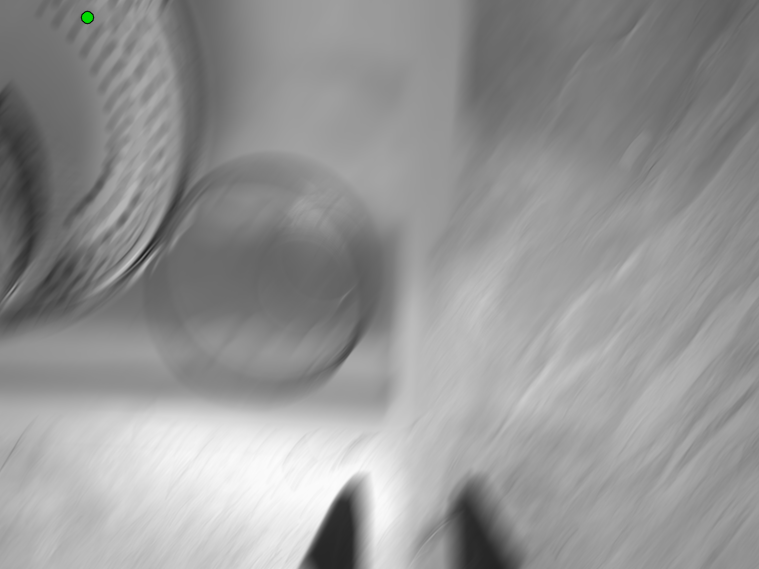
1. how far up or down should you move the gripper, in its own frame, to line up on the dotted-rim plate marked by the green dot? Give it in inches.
up 4.0 inches
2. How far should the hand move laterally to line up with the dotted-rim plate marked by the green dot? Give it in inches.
left 6.1 inches
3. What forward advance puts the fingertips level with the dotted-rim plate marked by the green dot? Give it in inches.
about 7.0 inches
